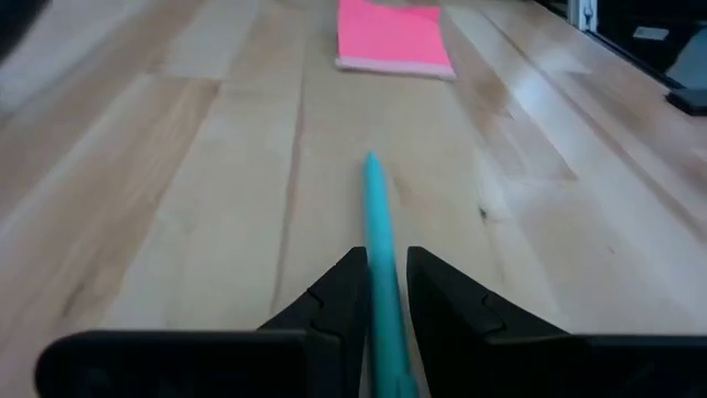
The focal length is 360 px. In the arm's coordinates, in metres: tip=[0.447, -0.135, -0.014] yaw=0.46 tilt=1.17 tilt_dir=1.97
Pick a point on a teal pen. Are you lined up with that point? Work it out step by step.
Teal pen: at (377, 227)
Where the gripper would land, going straight down: (389, 264)
Gap right in the picture ≈ -0.007 m
Gap up in the picture ≈ -0.002 m
Picture right, in the arm's axes = (cos(yaw), sin(yaw)) = (cos(0.46), sin(0.46)) = (0.896, 0.444)
Picture up, in the arm's axes = (-sin(yaw), cos(yaw)) = (-0.444, 0.896)
Move = gap right × picture right + gap up × picture up = -0.007 × (0.896, 0.444) + (-0.002) × (-0.444, 0.896) = (-0.005, -0.005) m
New position = tip + move = (0.447, -0.135) + (-0.005, -0.005) = (0.442, -0.140) m
Distance to move = √((-0.005)² + (-0.005)²) = 0.007 m
Lined up (within 0.02 m)? 0.007 < 0.02, so yes
